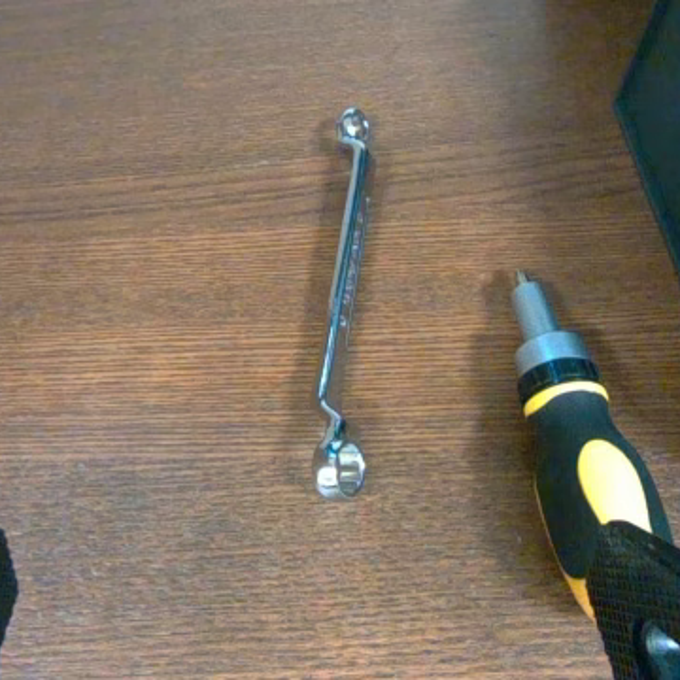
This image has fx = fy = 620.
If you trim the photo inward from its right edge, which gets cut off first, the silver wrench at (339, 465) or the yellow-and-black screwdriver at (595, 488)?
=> The yellow-and-black screwdriver
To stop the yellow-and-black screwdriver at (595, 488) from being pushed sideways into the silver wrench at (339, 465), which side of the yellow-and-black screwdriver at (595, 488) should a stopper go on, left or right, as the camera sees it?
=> Left
